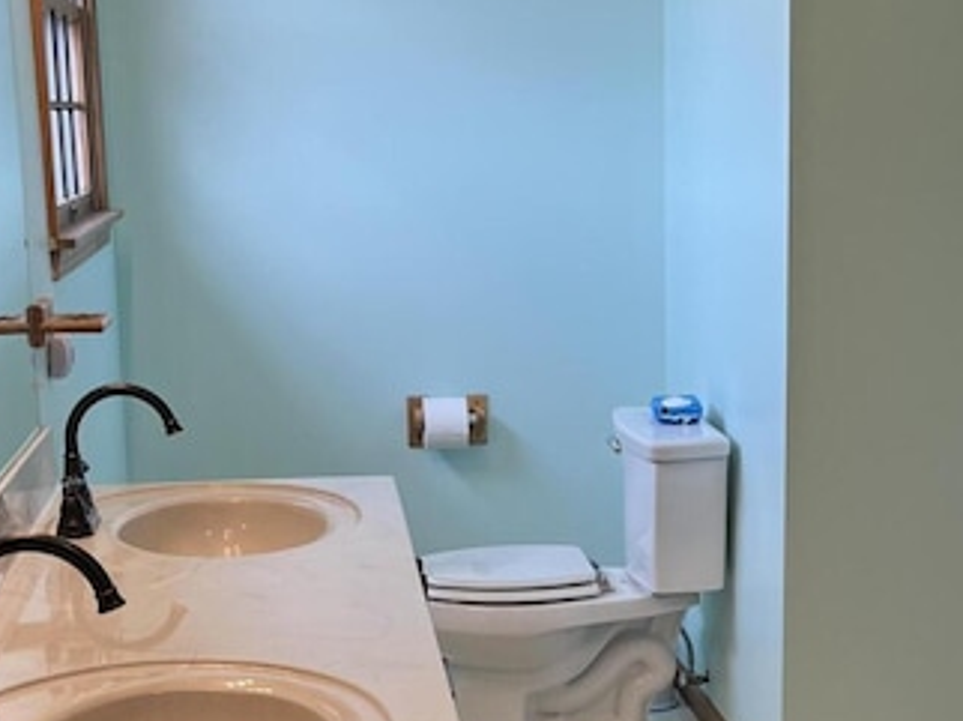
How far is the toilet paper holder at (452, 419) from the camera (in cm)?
461.7
